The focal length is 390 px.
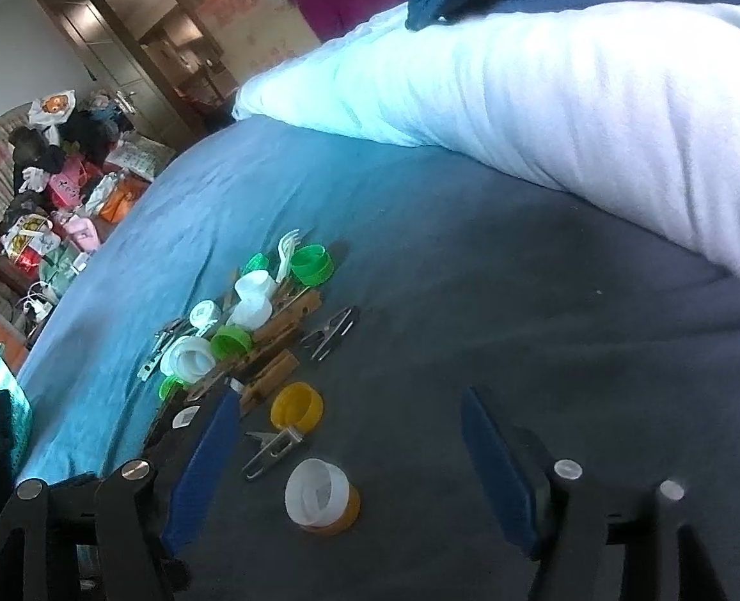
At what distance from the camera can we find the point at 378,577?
0.420 ft

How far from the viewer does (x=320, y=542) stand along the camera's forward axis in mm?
150

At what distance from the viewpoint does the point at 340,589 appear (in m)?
0.129

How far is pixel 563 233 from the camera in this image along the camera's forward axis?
0.204 metres

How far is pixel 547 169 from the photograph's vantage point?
0.213 metres

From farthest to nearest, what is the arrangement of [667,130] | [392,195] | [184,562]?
[392,195], [184,562], [667,130]

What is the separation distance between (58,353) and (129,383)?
362mm

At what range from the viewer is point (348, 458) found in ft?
0.580

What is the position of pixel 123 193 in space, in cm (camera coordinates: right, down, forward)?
(-119.3, -51.5, 159.6)

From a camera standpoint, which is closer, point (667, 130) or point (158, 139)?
point (667, 130)

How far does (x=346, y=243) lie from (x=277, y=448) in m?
0.175

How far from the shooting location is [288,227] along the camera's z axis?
390 mm

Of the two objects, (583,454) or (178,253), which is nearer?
(583,454)

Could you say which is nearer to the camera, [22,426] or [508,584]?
[508,584]

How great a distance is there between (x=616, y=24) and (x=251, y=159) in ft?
2.117

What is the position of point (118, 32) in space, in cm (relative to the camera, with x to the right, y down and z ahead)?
(-175.4, -189.1, 187.5)

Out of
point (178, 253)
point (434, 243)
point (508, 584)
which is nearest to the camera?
point (508, 584)

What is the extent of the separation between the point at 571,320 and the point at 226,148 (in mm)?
927

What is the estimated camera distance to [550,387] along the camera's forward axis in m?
0.150

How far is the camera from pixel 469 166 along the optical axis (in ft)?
0.993

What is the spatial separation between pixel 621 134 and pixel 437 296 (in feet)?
0.445

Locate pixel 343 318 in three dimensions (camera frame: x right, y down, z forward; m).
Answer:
(-0.016, 0.011, 0.241)

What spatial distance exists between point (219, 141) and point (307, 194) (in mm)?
784
